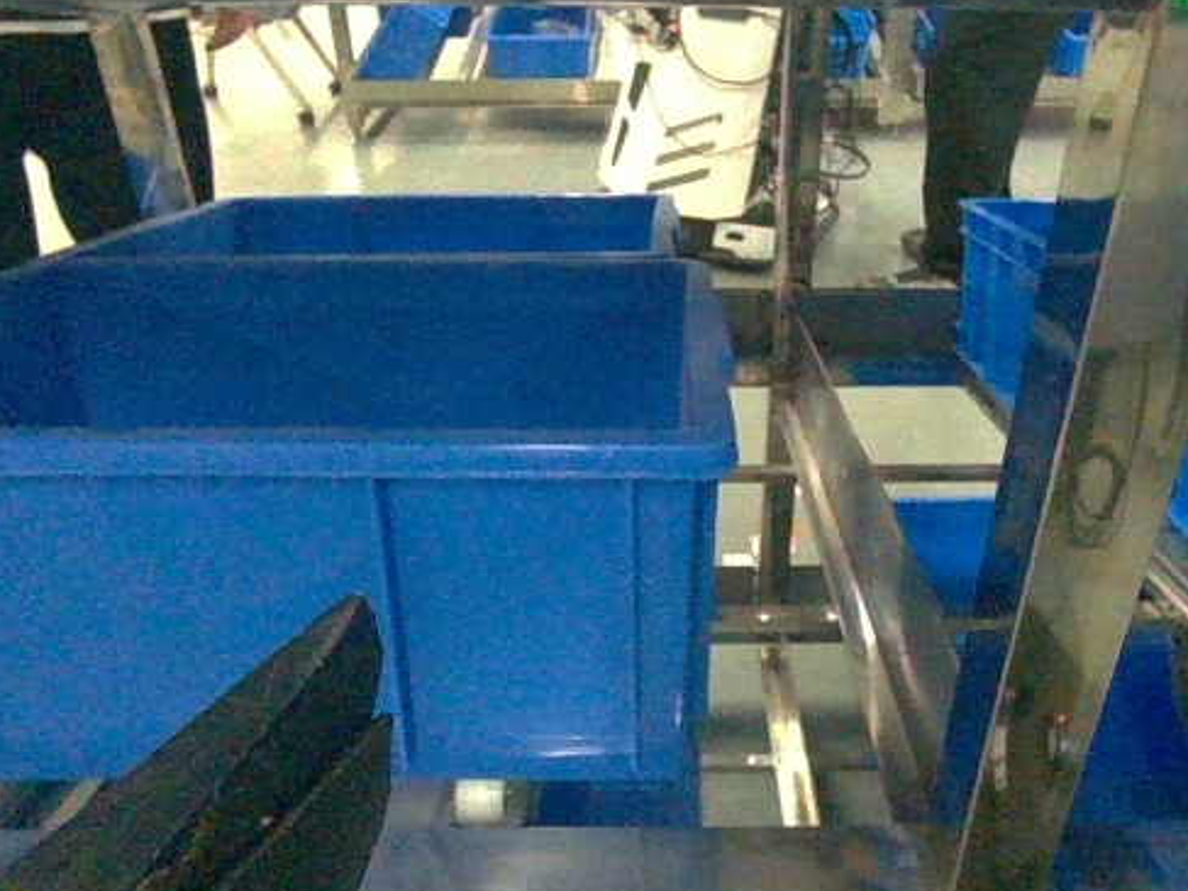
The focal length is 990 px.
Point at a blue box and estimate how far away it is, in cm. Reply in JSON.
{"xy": [332, 228], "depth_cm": 101.1}
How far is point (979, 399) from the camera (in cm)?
99.6
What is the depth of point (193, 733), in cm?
8.5
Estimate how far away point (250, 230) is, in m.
1.02
